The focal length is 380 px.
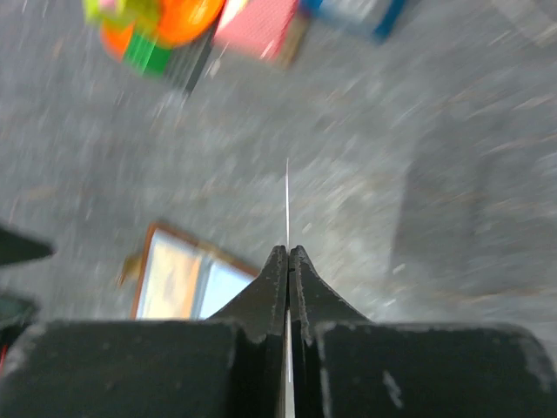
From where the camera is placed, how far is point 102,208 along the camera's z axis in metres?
0.408

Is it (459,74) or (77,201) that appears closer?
(459,74)

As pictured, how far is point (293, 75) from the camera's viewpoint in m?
0.284

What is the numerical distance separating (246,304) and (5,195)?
0.561m

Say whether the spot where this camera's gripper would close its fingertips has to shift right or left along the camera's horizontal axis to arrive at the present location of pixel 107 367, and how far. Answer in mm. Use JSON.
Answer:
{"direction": "left", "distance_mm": 19}

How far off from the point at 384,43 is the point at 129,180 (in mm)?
273

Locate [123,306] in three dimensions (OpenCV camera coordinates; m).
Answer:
(-0.161, 0.101, 0.395)

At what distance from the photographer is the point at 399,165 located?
0.245 m

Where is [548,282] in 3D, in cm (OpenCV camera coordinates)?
(15.2, 4.1, 20.3)

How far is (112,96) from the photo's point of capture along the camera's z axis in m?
0.396

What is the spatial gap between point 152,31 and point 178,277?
0.685 ft

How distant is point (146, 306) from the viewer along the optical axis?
14.05 inches

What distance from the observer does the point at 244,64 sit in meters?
0.308

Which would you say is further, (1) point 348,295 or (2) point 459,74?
(1) point 348,295

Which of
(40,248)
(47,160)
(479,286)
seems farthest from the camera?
(47,160)

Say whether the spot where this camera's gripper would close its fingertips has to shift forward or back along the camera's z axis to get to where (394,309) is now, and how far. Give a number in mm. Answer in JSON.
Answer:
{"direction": "forward", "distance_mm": 99}

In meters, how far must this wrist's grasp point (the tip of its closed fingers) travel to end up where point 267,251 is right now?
0.152

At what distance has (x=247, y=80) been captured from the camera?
307mm

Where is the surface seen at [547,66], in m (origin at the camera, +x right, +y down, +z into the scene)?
(0.149, -0.079, 0.201)

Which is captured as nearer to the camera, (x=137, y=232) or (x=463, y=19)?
(x=463, y=19)

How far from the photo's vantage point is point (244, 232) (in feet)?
1.021

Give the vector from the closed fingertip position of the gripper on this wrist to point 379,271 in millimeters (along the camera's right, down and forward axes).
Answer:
(65, 25, 103)

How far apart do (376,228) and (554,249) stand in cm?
10.2

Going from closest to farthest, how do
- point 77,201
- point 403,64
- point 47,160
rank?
point 403,64
point 77,201
point 47,160

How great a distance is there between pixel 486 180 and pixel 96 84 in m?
0.389

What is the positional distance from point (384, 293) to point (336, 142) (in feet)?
0.360

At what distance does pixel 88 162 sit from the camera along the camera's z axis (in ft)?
1.377
